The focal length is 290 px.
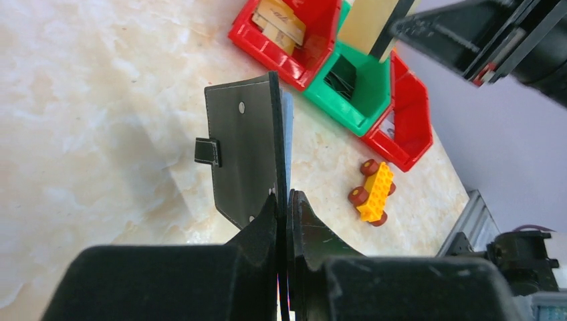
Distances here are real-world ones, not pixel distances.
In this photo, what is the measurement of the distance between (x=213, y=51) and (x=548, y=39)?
331mm

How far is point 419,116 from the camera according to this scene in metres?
0.53

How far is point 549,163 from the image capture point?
638 mm

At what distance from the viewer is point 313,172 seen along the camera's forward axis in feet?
1.30

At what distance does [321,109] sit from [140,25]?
264 mm

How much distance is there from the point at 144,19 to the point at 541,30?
0.37 meters

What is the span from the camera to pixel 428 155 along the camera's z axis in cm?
64.6

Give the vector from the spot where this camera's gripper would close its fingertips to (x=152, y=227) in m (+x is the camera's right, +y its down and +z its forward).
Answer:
(-0.117, 0.039, 0.098)

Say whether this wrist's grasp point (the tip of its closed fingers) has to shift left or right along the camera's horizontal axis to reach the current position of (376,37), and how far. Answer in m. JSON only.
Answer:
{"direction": "right", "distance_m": 0.084}

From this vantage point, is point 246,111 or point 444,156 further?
point 444,156

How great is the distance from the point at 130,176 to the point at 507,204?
83.8 cm

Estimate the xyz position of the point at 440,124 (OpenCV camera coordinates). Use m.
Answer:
(0.406, -0.097, 0.764)

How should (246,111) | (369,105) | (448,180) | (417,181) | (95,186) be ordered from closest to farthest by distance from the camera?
(246,111), (95,186), (369,105), (417,181), (448,180)

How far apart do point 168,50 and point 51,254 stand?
22.4 centimetres

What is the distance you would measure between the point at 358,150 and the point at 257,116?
36.6cm

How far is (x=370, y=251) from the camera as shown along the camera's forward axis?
0.03 m

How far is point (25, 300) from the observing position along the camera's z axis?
18.6 cm

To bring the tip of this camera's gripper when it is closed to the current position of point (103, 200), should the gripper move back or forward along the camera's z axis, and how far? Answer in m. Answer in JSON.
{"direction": "forward", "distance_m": 0.083}

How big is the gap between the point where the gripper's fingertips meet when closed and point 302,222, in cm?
4.8

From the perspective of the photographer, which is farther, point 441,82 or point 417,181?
point 441,82

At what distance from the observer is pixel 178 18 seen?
13.46 inches

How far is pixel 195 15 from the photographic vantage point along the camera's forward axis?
361mm

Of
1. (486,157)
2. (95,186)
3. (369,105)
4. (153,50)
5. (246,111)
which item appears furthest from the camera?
(486,157)

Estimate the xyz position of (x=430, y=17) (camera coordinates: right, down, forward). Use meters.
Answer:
(0.127, -0.127, 0.254)

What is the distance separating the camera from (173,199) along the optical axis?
0.27 meters

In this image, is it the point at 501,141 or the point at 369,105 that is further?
the point at 501,141

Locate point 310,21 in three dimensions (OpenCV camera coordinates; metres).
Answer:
(0.037, -0.233, 0.482)
